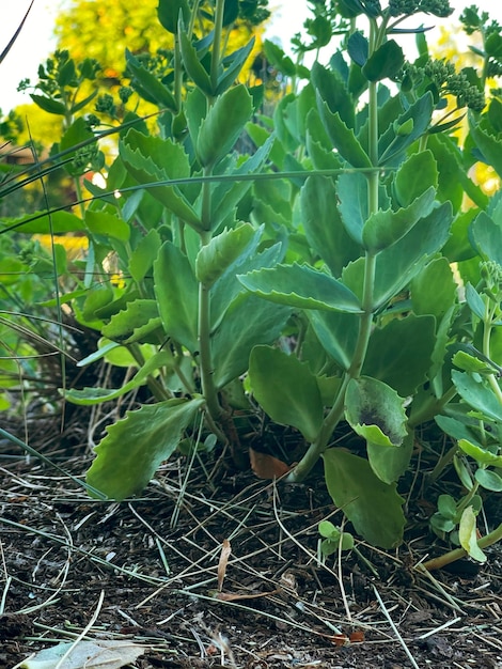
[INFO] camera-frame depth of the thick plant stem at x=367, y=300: 0.66 m
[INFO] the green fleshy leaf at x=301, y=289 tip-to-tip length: 0.07 m
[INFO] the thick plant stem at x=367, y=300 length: 0.30 m
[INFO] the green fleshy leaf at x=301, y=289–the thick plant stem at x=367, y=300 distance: 0.04 m
